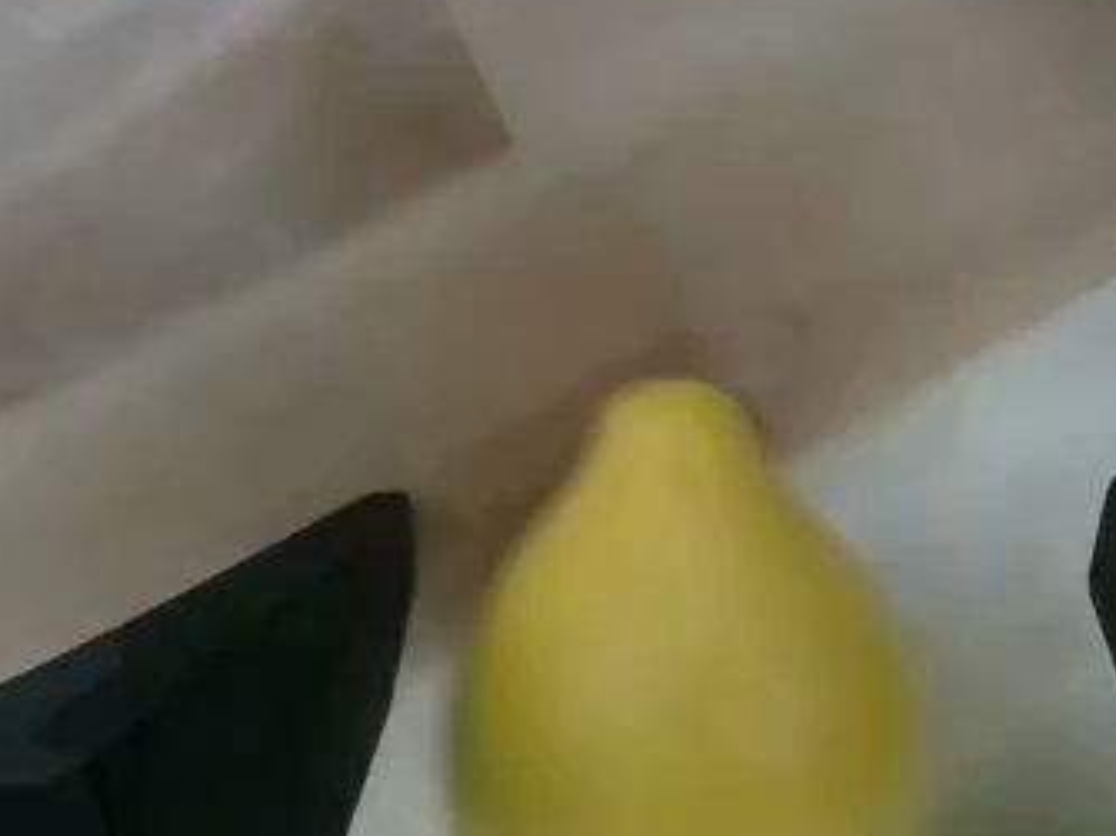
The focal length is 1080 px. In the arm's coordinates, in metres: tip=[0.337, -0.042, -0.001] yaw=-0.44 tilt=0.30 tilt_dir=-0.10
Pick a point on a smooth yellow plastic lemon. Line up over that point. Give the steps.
Smooth yellow plastic lemon: pixel (684, 661)
Where the gripper would land: (743, 539)
Offset right in the picture ≈ -0.010 m
Offset up in the picture ≈ -0.006 m
Picture right, in the arm's axes = (cos(yaw), sin(yaw)) = (cos(-0.44), sin(-0.44)) = (0.905, -0.426)
Picture up, in the arm's axes = (-sin(yaw), cos(yaw)) = (0.426, 0.905)
Move = offset right × picture right + offset up × picture up = -0.010 × (0.905, -0.426) + (-0.006) × (0.426, 0.905) = (-0.012, -0.001) m
Goal = tip + move = (0.337, -0.042) + (-0.012, -0.001) = (0.325, -0.043) m
Distance to move = √((-0.012)² + (-0.001)²) = 0.012 m
Lined up to begin with (within 0.02 m)? 0.012 < 0.02, so yes
